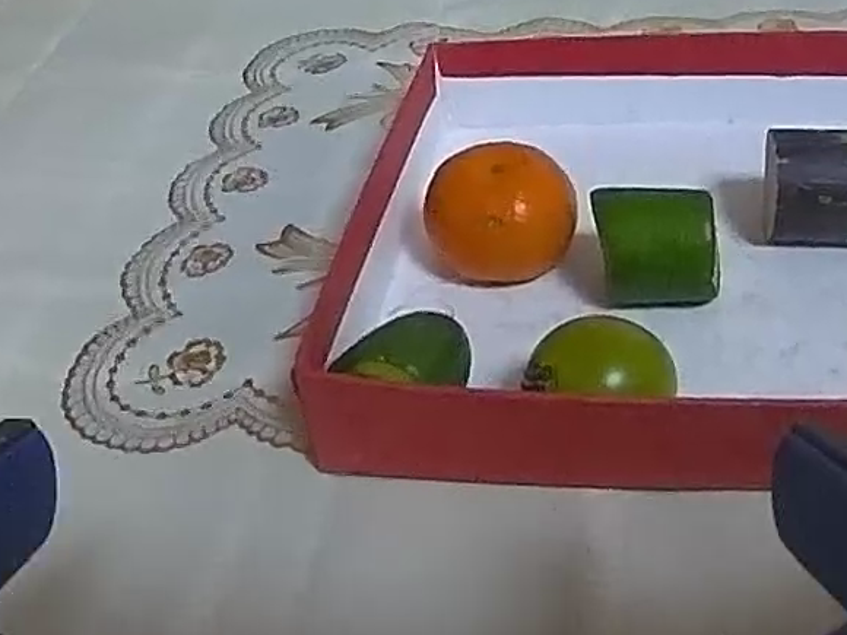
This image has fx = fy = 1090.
To keep a napkin apart from the green fruit at (611, 356), which side of the photo, left or right, should it be placed on?
Left
In a left-to-right scan of the image, is the green fruit at (611, 356) met after or before the midpoint?
After
